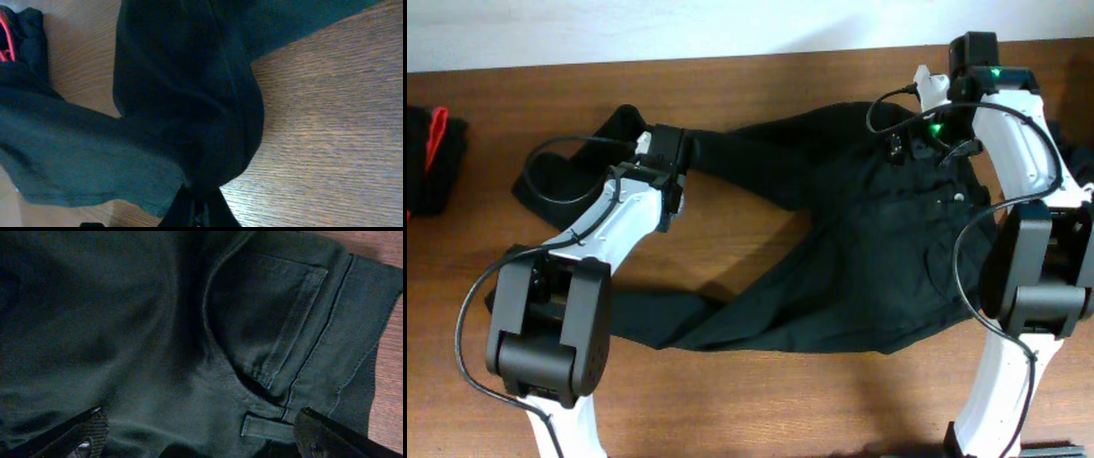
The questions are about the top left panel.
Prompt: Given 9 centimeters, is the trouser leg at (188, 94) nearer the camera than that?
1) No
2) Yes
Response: 1

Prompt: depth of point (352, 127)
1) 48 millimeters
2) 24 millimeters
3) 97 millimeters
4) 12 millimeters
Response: 3

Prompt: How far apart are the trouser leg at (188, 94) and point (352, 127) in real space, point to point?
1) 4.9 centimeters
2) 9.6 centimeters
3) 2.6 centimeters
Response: 2

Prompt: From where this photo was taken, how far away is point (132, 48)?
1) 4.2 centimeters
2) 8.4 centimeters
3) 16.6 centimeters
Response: 3

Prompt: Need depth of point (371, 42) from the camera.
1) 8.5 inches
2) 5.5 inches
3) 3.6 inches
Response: 3

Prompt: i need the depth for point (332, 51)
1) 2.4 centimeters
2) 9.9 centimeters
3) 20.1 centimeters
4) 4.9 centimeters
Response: 2

